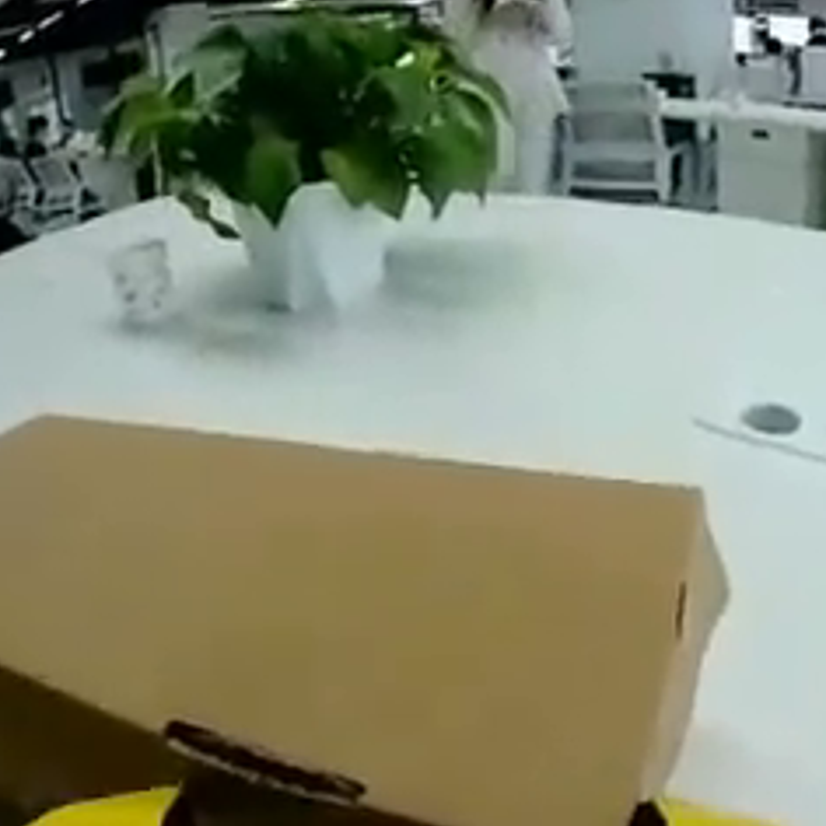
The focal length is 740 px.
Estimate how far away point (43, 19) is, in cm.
474.3
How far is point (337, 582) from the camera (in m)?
0.164
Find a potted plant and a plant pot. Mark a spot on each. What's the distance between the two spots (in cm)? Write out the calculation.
Potted plant: at (309, 120), depth: about 58.0 cm
Plant pot: at (316, 260), depth: about 68.7 cm
Offset in the image plane: about 9.8 cm
Depth offset = 68.7 - 58.0 = 10.7 cm
Distance = sqrt(offset in the image plane^2 + depth offset^2) = sqrt(9.8^2 + 10.7^2) = 14.5 cm
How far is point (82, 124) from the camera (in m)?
5.206
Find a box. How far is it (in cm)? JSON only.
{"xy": [418, 670], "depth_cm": 13.2}
